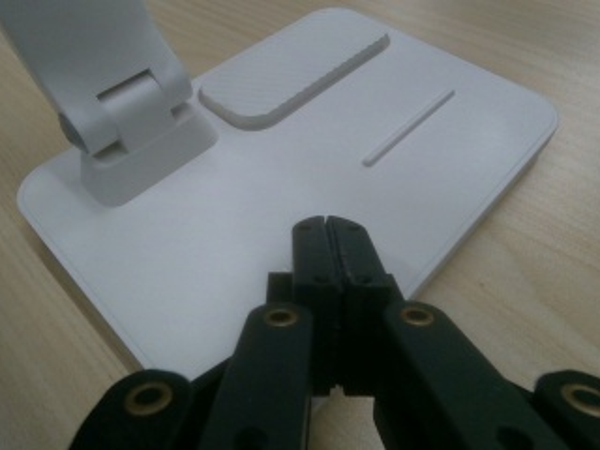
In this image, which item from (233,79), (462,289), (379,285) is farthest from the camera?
(233,79)

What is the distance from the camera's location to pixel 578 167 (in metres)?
0.16

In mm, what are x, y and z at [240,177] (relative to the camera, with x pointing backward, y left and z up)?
(-138, 20, 16)

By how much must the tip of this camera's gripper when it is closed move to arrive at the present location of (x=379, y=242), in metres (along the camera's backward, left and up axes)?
(-0.011, -0.018, 0.001)

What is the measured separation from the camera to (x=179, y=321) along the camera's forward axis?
109 mm

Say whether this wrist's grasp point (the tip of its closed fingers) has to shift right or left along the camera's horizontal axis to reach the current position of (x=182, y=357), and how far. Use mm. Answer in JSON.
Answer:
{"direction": "left", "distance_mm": 32}

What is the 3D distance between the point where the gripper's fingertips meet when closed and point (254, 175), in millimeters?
41

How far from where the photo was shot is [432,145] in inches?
5.82

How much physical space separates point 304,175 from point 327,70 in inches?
2.10

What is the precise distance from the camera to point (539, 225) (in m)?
0.14

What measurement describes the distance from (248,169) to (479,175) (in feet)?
0.26

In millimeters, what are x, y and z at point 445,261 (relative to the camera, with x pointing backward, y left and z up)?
(-125, -44, -11)

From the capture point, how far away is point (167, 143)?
13.3cm

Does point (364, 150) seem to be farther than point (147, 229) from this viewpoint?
Yes

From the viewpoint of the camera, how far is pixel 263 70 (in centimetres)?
16.6

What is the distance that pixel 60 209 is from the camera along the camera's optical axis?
13.0cm

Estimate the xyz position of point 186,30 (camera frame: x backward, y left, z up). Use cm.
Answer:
(-23.2, 6.6, 11.2)

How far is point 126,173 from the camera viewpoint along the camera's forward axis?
128mm

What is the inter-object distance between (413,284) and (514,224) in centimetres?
6.2

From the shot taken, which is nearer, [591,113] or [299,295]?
[299,295]

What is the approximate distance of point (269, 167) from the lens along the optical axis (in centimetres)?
14.1

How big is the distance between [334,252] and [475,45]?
17.9cm

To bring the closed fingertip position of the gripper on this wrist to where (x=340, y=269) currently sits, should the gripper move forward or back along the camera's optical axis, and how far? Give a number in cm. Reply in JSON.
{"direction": "back", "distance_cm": 2.9}

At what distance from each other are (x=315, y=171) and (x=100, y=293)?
7.7 cm

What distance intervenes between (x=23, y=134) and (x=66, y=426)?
0.14 metres

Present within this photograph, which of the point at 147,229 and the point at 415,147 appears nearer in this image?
the point at 147,229

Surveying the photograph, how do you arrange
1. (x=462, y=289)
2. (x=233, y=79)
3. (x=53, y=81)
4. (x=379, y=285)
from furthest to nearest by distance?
(x=233, y=79) > (x=462, y=289) > (x=53, y=81) > (x=379, y=285)
